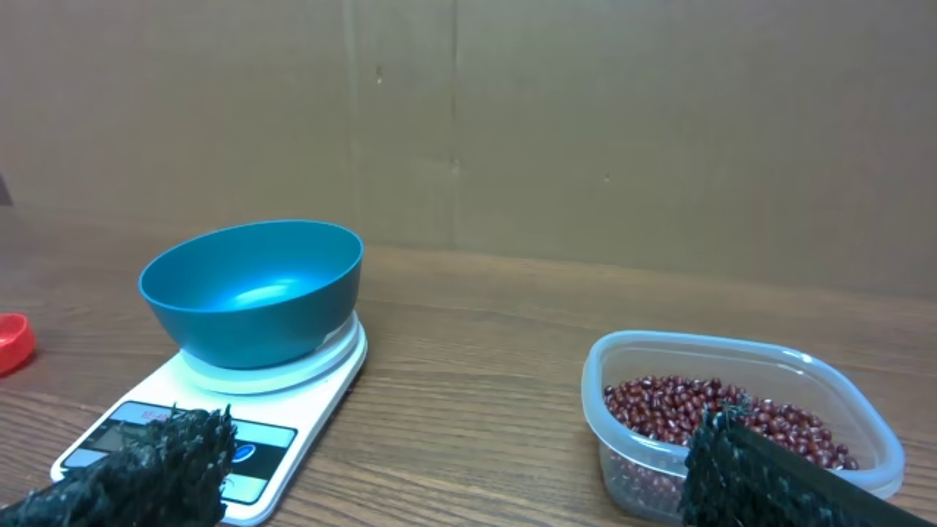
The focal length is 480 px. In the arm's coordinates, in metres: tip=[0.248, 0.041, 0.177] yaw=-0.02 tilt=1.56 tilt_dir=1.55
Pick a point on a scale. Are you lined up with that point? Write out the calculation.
Scale: pixel (284, 397)
Where the gripper would land, going straight down: below the picture
Error right in the picture ≈ -0.131 m
Error up in the picture ≈ 0.198 m
Picture right, in the arm's axes = (cos(yaw), sin(yaw)) = (cos(-0.02), sin(-0.02)) = (1.000, -0.020)
Picture up, in the arm's axes = (-sin(yaw), cos(yaw)) = (0.020, 1.000)
Move = error right × picture right + error up × picture up = -0.131 × (1.000, -0.020) + 0.198 × (0.020, 1.000) = (-0.127, 0.201) m
New position = tip + move = (0.248, 0.041) + (-0.127, 0.201) = (0.121, 0.242) m
Distance to move = √((-0.127)² + 0.201²) = 0.238 m
Lined up (within 0.02 m)? 0.238 ≥ 0.02, so no
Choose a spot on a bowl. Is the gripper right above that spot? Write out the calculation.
Bowl: pixel (249, 290)
Where the gripper would land, going straight down: below the picture
Error right in the picture ≈ -0.202 m
Error up in the picture ≈ 0.315 m
Picture right, in the arm's axes = (cos(yaw), sin(yaw)) = (cos(-0.02), sin(-0.02)) = (1.000, -0.020)
Picture up, in the arm's axes = (-sin(yaw), cos(yaw)) = (0.020, 1.000)
Move = error right × picture right + error up × picture up = -0.202 × (1.000, -0.020) + 0.315 × (0.020, 1.000) = (-0.196, 0.319) m
New position = tip + move = (0.248, 0.041) + (-0.196, 0.319) = (0.052, 0.360) m
Distance to move = √((-0.196)² + 0.319²) = 0.374 m
Lined up (within 0.02 m)? 0.374 ≥ 0.02, so no
